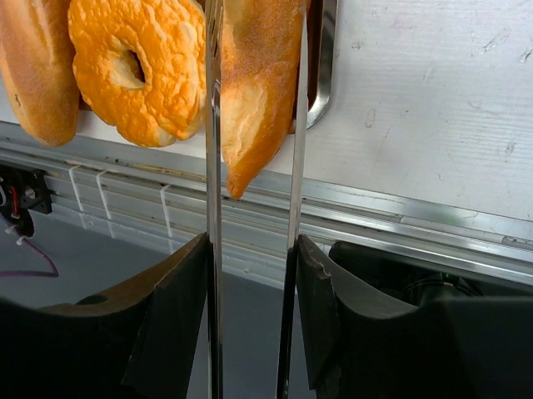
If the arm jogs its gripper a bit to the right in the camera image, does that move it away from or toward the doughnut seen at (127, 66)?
away from
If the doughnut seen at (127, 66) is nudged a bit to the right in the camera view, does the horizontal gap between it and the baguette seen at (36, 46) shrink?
no
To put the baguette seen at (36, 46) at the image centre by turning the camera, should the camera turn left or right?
left
